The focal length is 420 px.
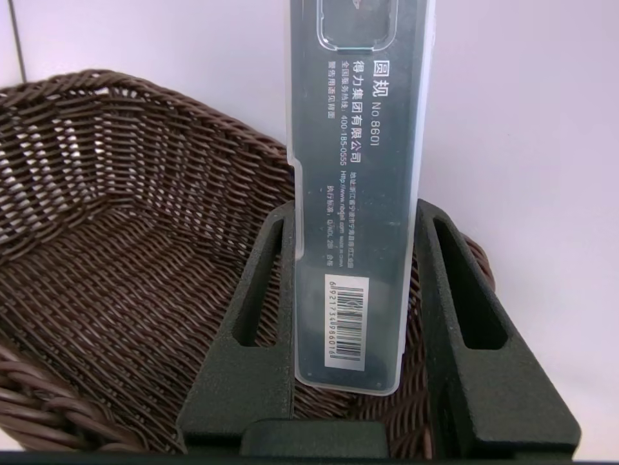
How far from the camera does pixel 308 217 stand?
143 millimetres

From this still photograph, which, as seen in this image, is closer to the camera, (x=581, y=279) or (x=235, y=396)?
(x=235, y=396)

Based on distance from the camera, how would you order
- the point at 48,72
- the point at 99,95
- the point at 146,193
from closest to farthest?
the point at 99,95 → the point at 146,193 → the point at 48,72

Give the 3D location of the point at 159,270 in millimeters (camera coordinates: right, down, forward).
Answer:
(-102, 26, 288)

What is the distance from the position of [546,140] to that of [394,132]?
10.7 cm

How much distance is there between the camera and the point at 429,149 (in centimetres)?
22.6

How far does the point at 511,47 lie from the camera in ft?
0.608

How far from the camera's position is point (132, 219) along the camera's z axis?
0.320m

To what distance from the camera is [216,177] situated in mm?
287

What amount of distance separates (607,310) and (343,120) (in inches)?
6.90

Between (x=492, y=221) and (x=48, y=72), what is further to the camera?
(x=48, y=72)

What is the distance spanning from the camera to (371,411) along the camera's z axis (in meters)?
0.220

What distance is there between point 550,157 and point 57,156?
292 millimetres

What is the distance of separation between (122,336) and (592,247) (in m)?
0.255

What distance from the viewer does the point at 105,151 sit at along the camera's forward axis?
301 millimetres

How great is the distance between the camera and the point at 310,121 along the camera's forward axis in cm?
13.2

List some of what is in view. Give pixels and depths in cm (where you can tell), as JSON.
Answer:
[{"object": "brown basket", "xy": [62, 214], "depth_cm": 29.0}, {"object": "clear plastic case", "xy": [358, 128]}]

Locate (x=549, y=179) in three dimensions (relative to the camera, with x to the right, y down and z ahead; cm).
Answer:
(11.5, -2.6, 19.8)
